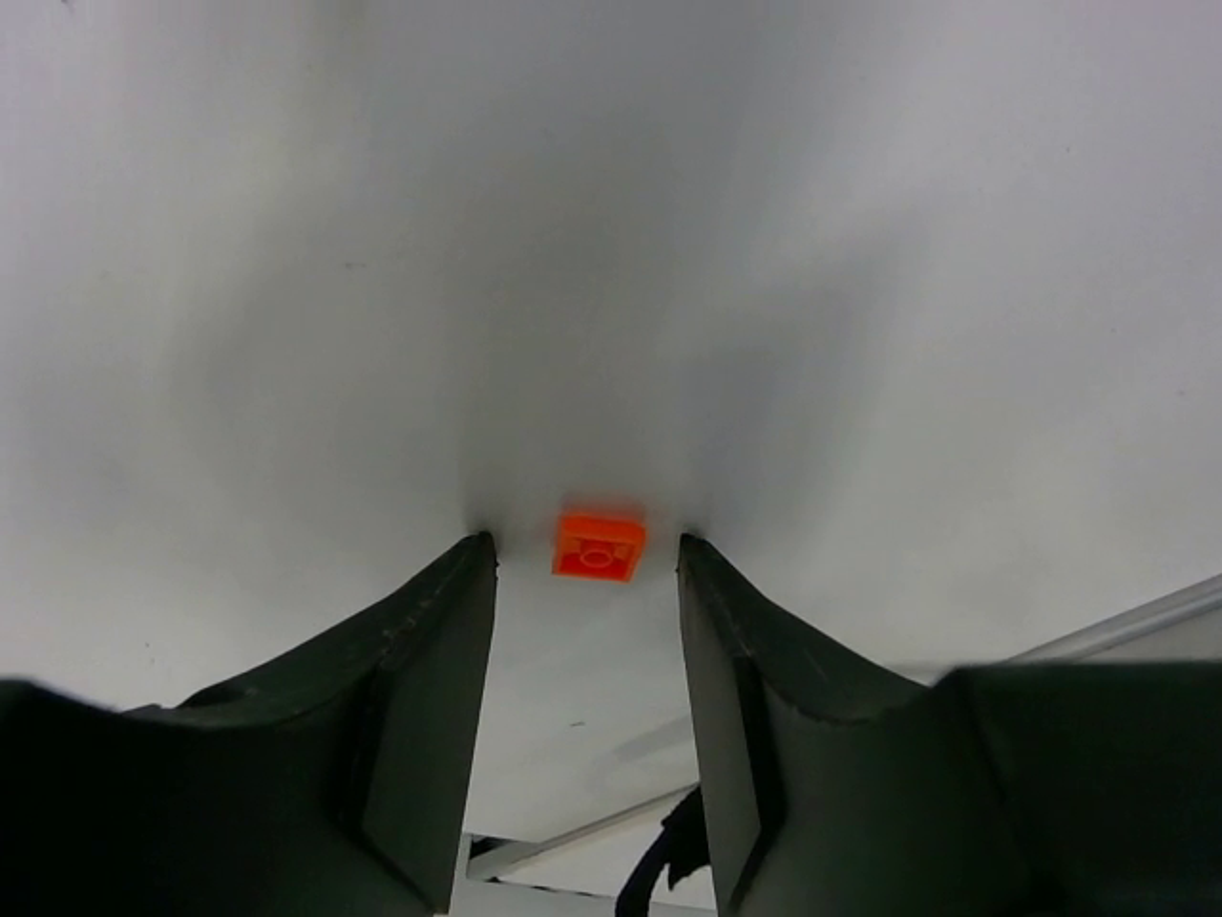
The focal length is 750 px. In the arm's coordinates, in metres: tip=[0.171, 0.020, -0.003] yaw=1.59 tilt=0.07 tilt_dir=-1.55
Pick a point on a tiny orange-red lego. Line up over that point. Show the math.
Tiny orange-red lego: pixel (596, 545)
Going straight down, the gripper lands at: (584, 552)
Gap right in the image ~ 0.002 m
Gap up in the image ~ 0.007 m
Image right, in the arm's axes = (cos(yaw), sin(yaw)) = (cos(1.59), sin(1.59)) = (-0.019, 1.000)
Image up, in the arm's axes = (-sin(yaw), cos(yaw)) = (-1.000, -0.019)
Move = gap right * image right + gap up * image up = 0.002 * (-0.019, 1.000) + 0.007 * (-1.000, -0.019) = (-0.007, 0.002) m
Target = tip + move = (0.171, 0.020) + (-0.007, 0.002) = (0.164, 0.022) m
Length of the move = sqrt((-0.007)**2 + 0.002**2) = 0.007 m
Lined up to begin with (within 0.02 m)? 0.007 < 0.02, so yes
